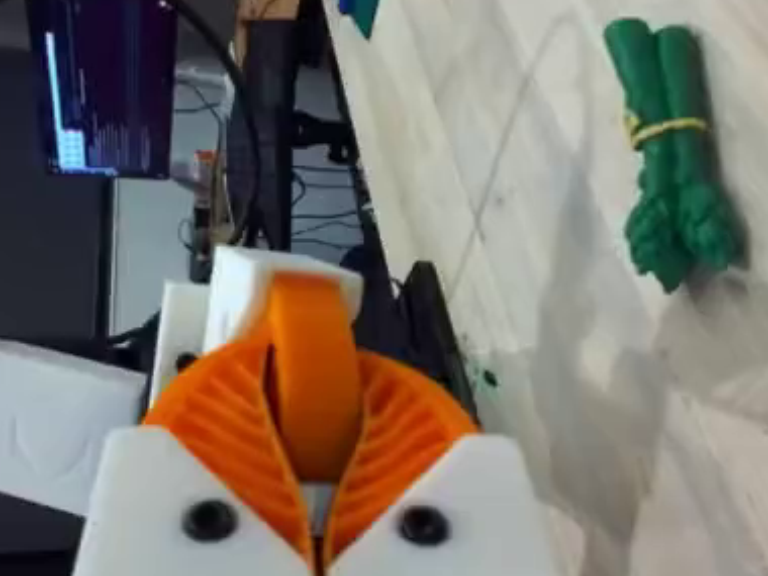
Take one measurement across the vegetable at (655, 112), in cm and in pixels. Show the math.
Real size ≈ 9.9 cm
Endpoints: (634, 19), (695, 279)
Size in pixels = √((695 - 634)² + (279 - 19)²) = 267 px
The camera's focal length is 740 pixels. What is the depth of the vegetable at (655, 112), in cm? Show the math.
Distance = focal length · real size / size in pixels = 740 · 9.9 / 267 = 27.4 cm
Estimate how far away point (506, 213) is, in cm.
40.6
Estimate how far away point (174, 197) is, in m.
2.032
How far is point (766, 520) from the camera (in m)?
0.238
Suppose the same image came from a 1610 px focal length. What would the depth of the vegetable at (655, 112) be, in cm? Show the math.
Distance = focal length · real size / size in pixels = 1610 · 9.9 / 267 = 59.7 cm
